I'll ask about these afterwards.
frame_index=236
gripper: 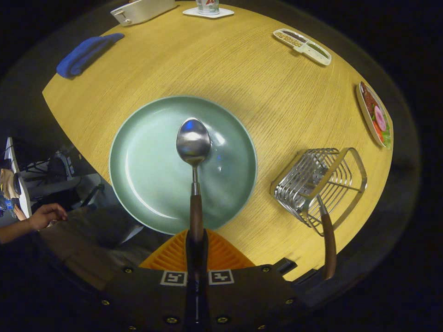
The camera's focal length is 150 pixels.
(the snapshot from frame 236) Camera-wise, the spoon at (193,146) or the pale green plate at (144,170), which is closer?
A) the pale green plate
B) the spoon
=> B
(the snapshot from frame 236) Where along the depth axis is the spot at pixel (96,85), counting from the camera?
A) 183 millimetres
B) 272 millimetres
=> A
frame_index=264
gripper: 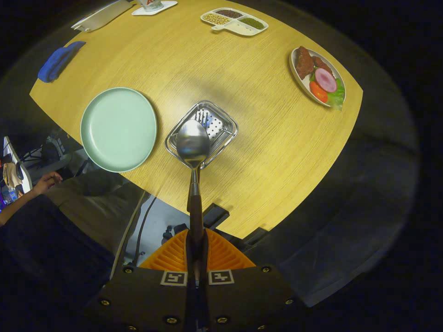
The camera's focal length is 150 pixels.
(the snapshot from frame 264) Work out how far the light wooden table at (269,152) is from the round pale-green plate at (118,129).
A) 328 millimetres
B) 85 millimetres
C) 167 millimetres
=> A
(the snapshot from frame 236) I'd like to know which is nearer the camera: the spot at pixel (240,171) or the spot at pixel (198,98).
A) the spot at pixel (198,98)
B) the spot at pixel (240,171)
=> A
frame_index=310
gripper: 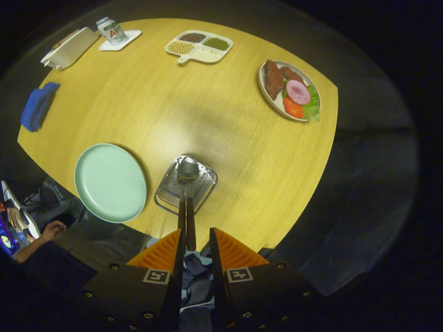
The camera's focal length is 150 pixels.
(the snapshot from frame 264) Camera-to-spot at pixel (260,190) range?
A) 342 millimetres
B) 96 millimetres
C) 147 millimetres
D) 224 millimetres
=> A
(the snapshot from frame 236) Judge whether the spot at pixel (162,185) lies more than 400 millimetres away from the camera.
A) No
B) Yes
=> A
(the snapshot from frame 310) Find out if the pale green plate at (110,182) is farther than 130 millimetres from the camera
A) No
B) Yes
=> B
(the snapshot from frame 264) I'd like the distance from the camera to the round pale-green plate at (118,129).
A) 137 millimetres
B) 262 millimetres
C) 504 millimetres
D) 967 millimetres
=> B
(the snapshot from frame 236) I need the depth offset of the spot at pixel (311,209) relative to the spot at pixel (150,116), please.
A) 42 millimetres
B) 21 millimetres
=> A
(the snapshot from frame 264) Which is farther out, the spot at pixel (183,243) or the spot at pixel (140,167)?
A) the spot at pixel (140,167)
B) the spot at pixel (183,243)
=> A
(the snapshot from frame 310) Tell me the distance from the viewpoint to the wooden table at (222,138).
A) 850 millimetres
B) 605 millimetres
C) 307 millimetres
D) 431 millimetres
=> C
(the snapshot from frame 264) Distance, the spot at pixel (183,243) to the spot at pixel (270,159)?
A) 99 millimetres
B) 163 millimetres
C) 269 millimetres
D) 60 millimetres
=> C
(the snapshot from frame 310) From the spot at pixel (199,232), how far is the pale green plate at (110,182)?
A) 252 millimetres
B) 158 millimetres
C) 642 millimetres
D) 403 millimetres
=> A
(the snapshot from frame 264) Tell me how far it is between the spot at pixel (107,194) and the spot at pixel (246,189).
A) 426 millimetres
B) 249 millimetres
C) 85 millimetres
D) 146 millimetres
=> A
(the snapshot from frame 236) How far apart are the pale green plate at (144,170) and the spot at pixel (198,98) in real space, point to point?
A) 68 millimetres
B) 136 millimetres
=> B
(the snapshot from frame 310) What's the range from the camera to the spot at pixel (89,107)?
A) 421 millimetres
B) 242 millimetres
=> B
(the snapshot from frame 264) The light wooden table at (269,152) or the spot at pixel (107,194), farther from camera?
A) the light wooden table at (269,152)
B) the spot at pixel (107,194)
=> B
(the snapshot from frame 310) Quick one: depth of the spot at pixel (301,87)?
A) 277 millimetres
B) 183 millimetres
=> A
